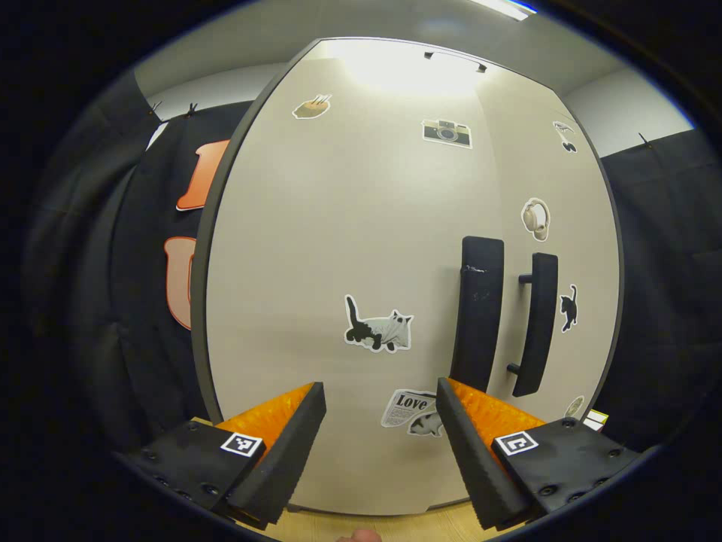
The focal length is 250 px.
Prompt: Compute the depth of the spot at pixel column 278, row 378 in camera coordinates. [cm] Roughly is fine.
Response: Maybe 18cm.

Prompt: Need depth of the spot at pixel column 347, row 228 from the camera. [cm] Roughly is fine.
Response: Roughly 19cm.

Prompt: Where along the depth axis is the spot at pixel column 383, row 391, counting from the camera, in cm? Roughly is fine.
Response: 18cm, roughly.

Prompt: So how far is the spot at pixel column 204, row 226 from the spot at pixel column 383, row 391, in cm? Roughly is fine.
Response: 23cm or so.

